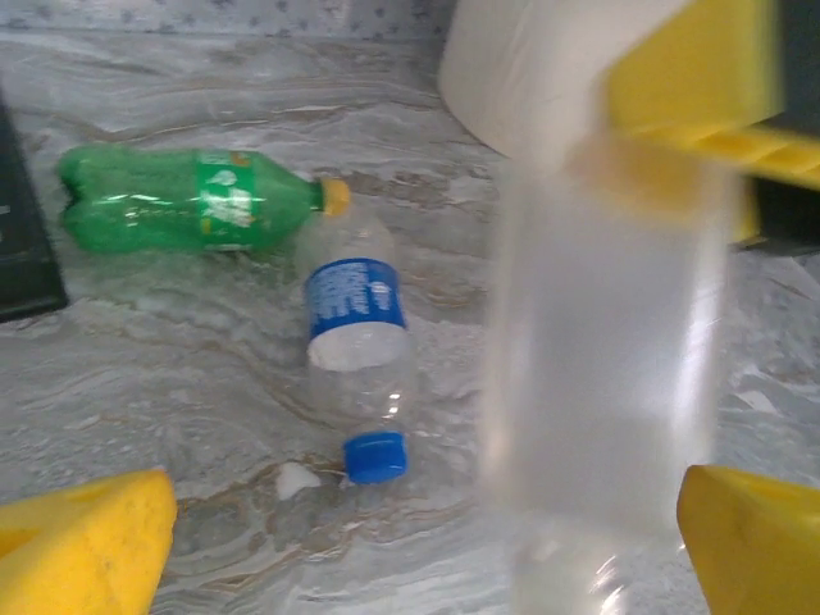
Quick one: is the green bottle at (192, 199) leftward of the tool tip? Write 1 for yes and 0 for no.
1
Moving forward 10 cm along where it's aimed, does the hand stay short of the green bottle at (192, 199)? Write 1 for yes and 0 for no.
1
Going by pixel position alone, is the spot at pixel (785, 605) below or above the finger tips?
below
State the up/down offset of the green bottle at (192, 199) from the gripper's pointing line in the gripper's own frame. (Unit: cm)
0.7 cm up
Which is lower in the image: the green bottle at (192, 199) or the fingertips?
the fingertips
